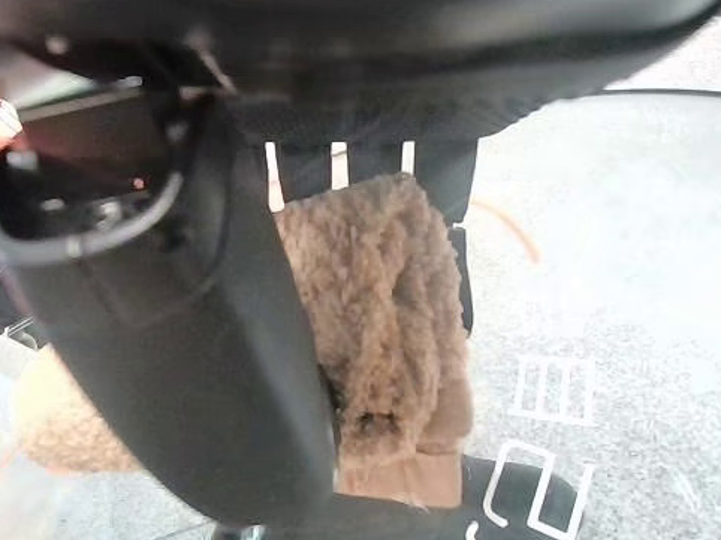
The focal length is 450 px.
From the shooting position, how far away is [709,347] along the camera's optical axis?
135mm

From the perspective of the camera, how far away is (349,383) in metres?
0.079

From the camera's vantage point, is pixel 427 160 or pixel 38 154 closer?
pixel 38 154

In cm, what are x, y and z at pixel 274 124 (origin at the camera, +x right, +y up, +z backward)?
(-1.2, 2.1, -6.4)

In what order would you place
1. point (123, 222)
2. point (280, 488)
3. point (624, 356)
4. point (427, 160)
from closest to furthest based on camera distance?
1. point (123, 222)
2. point (280, 488)
3. point (427, 160)
4. point (624, 356)

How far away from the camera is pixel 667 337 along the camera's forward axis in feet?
0.467

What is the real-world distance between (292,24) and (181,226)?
23mm

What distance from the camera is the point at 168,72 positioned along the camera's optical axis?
4.5cm

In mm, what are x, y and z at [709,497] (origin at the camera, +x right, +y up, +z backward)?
(86, -56, -117)

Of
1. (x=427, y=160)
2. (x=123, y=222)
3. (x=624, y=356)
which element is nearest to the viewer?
(x=123, y=222)

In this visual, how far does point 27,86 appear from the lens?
0.044m

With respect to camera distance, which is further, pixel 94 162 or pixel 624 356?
pixel 624 356

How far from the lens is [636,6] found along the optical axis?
0.046 m

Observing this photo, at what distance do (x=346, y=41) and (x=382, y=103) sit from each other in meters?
0.014

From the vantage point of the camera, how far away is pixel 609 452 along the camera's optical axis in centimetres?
13.3

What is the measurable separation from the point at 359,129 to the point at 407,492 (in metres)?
0.070

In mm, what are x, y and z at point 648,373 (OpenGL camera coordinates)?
(84, -30, -139)

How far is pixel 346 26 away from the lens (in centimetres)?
4.6

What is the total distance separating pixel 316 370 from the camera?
75 mm

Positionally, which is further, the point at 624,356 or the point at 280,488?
the point at 624,356

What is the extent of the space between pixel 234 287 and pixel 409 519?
111 mm

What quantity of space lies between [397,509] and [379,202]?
89 mm
